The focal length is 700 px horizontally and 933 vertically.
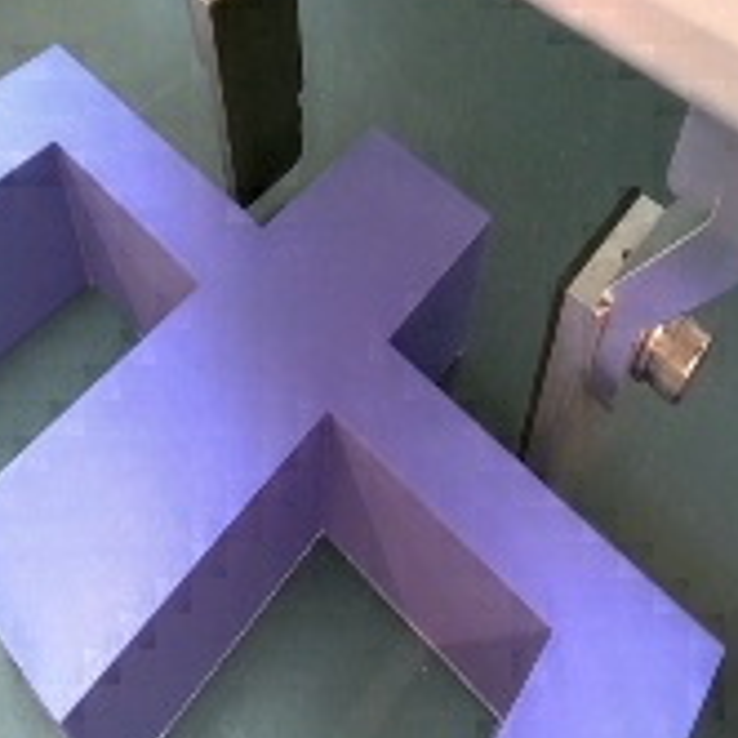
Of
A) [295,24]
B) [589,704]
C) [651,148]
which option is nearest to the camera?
[589,704]

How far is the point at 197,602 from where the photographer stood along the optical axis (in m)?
0.10

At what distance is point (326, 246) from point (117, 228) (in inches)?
1.66

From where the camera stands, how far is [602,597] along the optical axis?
0.10m

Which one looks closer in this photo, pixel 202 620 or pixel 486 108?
pixel 202 620

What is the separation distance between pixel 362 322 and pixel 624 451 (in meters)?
0.07

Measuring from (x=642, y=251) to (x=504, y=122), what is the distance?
0.10 meters

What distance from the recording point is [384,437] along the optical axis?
0.363 feet

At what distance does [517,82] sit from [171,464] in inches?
5.89

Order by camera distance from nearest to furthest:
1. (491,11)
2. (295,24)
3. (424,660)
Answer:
1. (424,660)
2. (295,24)
3. (491,11)

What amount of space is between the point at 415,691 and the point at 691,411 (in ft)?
0.27

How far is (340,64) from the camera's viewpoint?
20.9 centimetres

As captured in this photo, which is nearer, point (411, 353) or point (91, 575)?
point (91, 575)

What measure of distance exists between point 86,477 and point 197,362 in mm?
23

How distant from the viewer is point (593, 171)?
0.638 feet

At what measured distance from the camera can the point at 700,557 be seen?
139 mm

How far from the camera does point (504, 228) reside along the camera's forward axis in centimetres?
18.0

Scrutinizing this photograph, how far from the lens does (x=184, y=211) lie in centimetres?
13.1

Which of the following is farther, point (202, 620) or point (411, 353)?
point (411, 353)

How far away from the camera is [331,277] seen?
12.6 centimetres

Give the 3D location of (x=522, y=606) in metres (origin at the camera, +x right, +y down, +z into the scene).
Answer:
(0.022, 0.026, 0.100)

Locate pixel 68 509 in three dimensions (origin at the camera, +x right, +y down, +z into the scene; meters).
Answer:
(-0.044, 0.016, 0.100)

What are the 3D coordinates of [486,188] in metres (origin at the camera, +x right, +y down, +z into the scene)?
(0.031, -0.035, 0.187)
